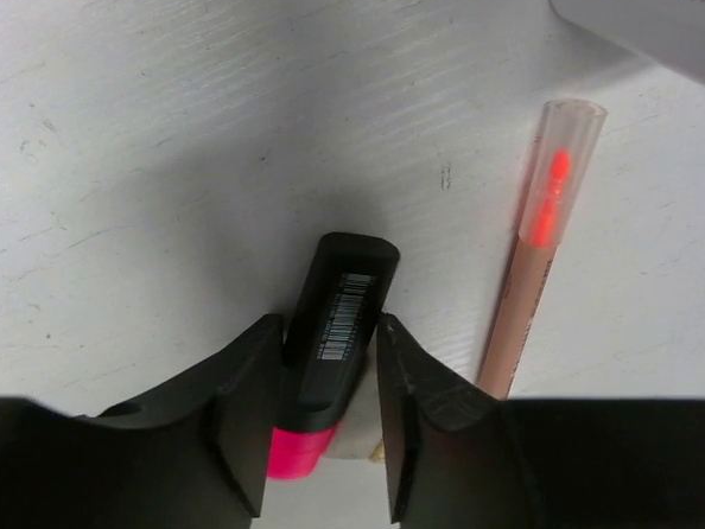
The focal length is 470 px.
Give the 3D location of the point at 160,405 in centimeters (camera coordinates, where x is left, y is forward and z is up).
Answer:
(3.1, 7.5, -2.3)

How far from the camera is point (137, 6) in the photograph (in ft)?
0.30

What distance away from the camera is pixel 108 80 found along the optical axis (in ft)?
0.33

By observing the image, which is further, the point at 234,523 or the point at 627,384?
the point at 627,384

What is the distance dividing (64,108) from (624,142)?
141 mm

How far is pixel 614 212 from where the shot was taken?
142 millimetres

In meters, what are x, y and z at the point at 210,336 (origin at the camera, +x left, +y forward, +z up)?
(0.046, 0.149, -0.023)

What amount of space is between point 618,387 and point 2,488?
0.22 meters

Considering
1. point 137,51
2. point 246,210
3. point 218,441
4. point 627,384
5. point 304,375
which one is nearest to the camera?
point 218,441

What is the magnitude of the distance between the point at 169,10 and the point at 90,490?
8.9cm

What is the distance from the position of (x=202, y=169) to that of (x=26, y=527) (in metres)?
0.09

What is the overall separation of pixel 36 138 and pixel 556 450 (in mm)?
121

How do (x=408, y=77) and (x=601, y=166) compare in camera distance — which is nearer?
(x=408, y=77)

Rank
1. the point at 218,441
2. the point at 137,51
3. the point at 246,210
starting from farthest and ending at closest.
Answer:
the point at 246,210, the point at 137,51, the point at 218,441

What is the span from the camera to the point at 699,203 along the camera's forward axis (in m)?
0.14

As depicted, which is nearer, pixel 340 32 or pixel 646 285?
pixel 340 32

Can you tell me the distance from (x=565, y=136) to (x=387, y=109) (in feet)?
0.15

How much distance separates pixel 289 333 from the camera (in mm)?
146

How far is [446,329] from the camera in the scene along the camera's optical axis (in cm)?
16.2

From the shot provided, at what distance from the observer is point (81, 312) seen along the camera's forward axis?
0.445 ft

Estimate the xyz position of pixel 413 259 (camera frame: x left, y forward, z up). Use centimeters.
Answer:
(-1.8, 14.2, 0.2)

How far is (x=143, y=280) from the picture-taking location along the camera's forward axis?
0.13m

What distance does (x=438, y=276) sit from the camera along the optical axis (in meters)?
0.15
